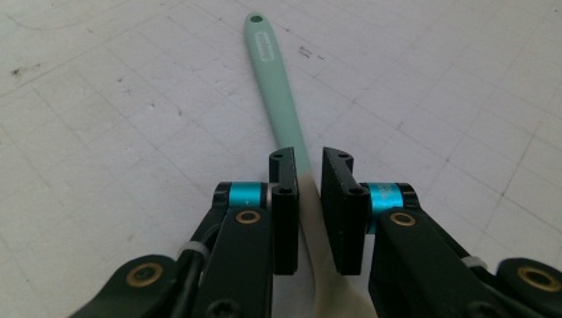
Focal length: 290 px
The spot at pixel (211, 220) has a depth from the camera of 7.5 cm.
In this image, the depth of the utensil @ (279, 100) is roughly 13.2 cm.
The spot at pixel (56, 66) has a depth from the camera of 14.4 cm.
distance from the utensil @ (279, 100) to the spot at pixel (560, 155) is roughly 12.5 cm
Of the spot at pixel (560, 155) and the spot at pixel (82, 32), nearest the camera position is the spot at pixel (560, 155).
